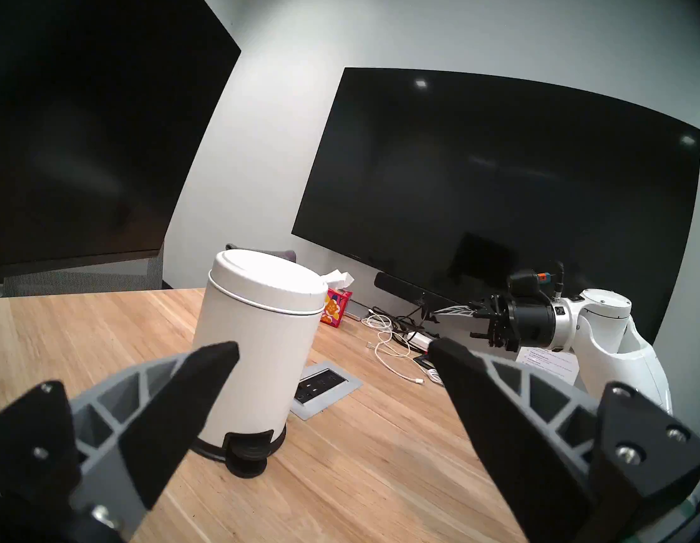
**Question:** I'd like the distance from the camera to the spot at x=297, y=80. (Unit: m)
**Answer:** 1.897 m.

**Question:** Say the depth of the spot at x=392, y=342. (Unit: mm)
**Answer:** 1149 mm.

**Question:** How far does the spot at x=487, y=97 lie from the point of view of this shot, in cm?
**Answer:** 119.3 cm.

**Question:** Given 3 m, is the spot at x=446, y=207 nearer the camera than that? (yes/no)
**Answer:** Yes.

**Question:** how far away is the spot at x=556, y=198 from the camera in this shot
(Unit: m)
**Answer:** 1.076 m.

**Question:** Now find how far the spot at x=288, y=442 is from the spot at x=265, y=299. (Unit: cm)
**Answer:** 27.3 cm.

